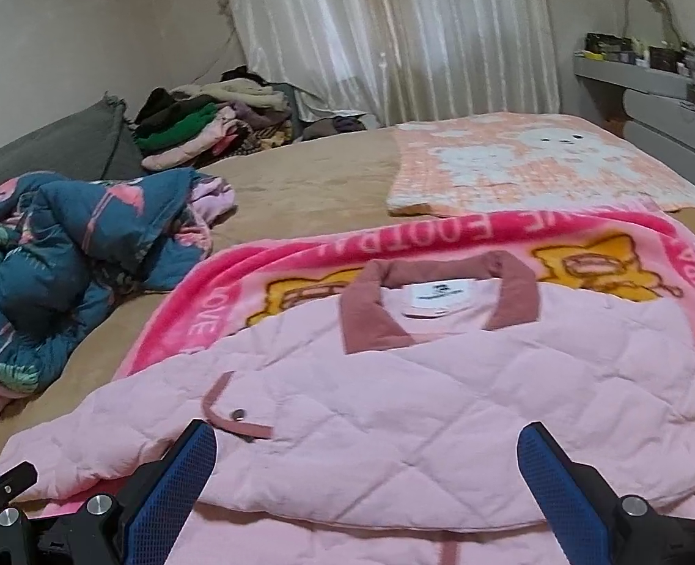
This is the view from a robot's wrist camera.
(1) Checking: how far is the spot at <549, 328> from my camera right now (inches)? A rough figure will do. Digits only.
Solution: 11
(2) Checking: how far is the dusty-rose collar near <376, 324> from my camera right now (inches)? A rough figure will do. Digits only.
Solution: 15
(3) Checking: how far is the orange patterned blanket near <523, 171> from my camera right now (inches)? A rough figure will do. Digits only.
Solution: 30
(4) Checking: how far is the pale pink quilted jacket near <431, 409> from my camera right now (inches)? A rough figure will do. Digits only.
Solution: 10
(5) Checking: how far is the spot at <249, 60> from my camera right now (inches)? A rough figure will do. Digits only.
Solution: 86
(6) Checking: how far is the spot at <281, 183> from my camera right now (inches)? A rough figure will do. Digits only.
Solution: 43
